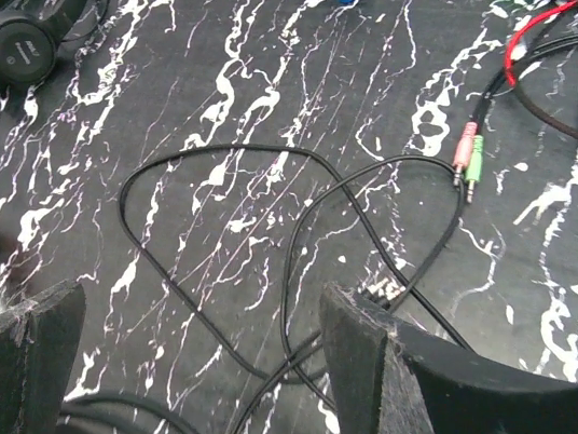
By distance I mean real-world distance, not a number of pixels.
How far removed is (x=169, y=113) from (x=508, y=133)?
10.40 inches

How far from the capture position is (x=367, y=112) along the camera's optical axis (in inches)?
14.26

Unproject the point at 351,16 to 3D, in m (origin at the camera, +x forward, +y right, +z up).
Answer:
(0.400, 0.049, 0.164)

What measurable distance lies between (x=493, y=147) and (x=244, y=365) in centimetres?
21.9

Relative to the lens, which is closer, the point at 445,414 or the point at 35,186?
the point at 445,414

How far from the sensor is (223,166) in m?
0.376

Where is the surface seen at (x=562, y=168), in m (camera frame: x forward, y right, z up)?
(0.313, 0.166, 0.029)

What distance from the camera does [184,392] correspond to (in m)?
0.314

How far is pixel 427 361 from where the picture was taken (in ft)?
0.273

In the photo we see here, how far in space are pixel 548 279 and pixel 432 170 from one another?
0.096 metres

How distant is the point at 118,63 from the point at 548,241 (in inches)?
15.55

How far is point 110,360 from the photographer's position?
336 mm

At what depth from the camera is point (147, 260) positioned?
0.360 metres

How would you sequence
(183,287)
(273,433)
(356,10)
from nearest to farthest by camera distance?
(273,433), (183,287), (356,10)

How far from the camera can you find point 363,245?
32.4 centimetres

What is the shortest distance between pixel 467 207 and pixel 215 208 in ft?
0.580

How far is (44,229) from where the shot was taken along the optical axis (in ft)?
1.308

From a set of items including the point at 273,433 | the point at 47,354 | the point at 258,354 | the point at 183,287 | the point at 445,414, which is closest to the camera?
the point at 445,414

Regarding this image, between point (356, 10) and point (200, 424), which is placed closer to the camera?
point (200, 424)

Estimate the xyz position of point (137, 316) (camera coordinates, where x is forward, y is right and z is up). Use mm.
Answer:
(344, -116, -76)

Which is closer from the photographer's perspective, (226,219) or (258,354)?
(258,354)

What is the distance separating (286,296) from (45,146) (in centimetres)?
29.2

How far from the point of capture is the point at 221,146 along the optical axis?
1.249ft
